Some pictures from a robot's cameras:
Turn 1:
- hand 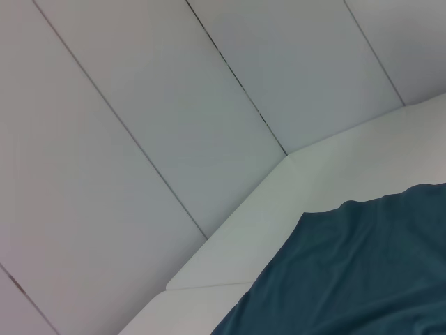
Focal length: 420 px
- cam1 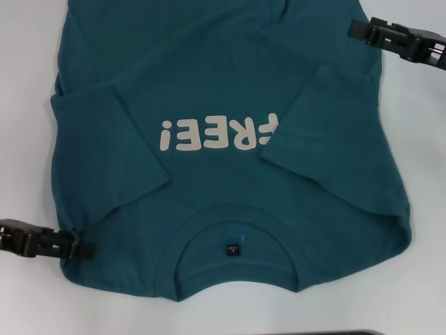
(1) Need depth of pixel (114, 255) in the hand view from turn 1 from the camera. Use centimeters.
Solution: ~98.7 cm
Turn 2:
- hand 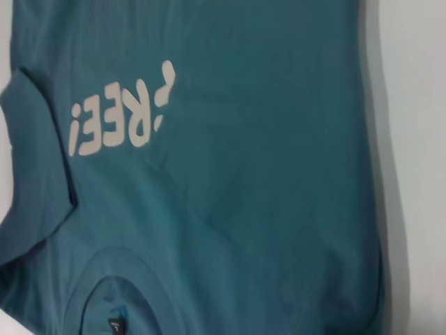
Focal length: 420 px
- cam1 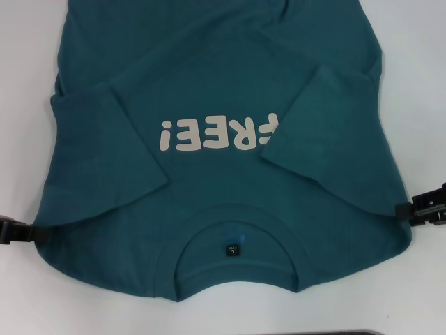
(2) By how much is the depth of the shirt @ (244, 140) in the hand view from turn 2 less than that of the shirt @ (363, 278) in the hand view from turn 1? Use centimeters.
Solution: 24.8 cm
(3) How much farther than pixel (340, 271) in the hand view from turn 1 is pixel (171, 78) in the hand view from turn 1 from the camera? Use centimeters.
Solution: ~57.6 cm
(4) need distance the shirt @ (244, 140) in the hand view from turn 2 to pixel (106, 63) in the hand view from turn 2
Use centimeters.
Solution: ~18.7 cm
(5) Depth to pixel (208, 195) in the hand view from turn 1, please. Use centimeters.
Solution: ~114.7 cm
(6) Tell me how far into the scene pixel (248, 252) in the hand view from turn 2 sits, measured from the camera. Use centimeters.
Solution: ~24.9 cm
